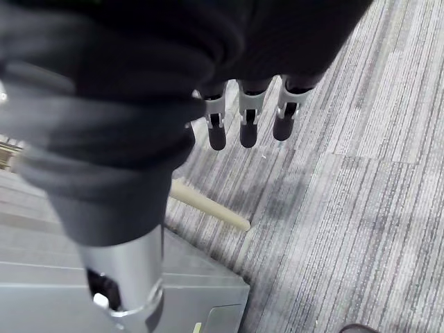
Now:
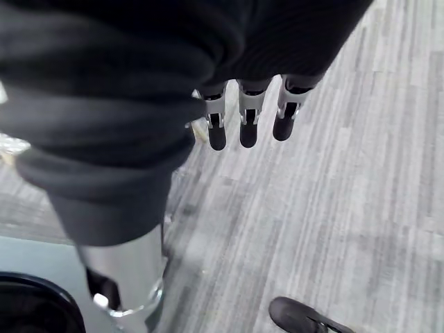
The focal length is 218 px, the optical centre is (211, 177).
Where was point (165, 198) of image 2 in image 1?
on the gripper
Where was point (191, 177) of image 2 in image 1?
[280, 158]
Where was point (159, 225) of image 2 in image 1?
on the gripper
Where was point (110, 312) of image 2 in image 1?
on the gripper
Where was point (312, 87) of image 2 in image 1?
on the gripper
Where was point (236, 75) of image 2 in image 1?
on the gripper
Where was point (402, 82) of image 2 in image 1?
out of view
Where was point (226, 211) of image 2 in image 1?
[356, 214]
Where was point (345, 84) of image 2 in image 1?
out of view
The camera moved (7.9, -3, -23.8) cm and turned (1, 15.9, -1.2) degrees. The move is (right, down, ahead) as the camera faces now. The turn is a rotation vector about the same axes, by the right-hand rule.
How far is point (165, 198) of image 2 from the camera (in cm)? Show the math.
Match in image 1: it moves with the camera, so can't triangulate
Estimated depth: about 6.8 cm
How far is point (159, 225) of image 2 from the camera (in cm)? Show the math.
Match in image 1: it moves with the camera, so can't triangulate
Estimated depth: about 7.1 cm
